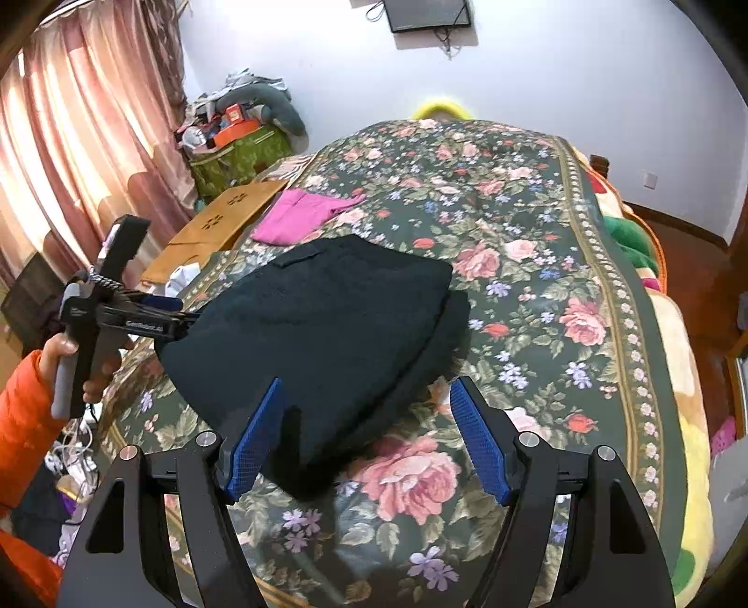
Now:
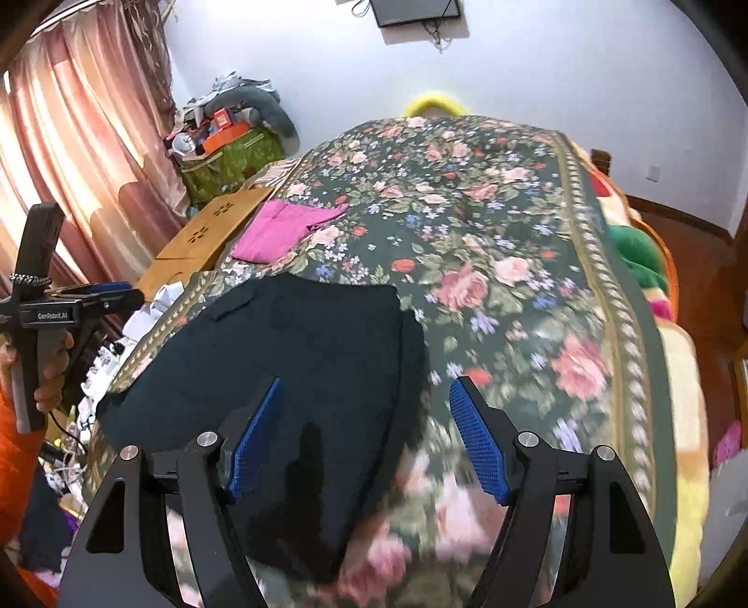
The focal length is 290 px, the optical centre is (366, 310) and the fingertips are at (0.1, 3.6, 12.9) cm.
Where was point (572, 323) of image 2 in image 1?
[574, 288]
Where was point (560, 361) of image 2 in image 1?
[565, 316]
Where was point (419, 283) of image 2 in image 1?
[439, 257]
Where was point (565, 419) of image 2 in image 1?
[574, 360]
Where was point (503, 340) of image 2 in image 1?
[516, 301]
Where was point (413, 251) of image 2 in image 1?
[432, 232]
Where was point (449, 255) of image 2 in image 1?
[464, 235]
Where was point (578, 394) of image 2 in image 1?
[582, 341]
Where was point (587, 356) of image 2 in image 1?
[588, 312]
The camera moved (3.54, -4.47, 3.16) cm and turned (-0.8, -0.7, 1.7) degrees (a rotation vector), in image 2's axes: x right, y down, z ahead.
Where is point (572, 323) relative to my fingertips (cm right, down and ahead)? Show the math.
Match in image 1: (574, 288)
Lens distortion: too large to triangulate
Depth by eye: about 20.8 cm
Right of the camera: about 18.3 cm
Down from the camera: about 1.1 cm
From the fingertips = (right, down, depth) - fingertips = (18.3, 1.1, 20.8) - (0.1, 3.6, 12.9) = (18.2, -2.5, 7.9) cm
Would the fingertips close on that exact spot? no
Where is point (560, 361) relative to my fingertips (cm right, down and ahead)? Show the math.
Match in image 1: (565, 316)
Lens distortion: too large to triangulate
Depth by eye: about 19.5 cm
Right of the camera: about 15.9 cm
Down from the camera: about 4.2 cm
From the fingertips = (right, down, depth) - fingertips = (15.9, 4.2, 19.5) - (0.1, 3.6, 12.9) = (15.8, 0.6, 6.6) cm
Would the fingertips close on that exact spot? no
